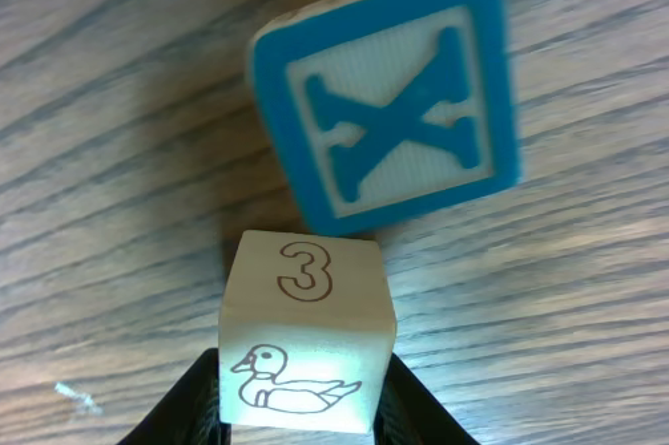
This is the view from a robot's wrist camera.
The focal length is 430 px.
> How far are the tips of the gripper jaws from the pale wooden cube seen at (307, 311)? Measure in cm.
2.7 centimeters
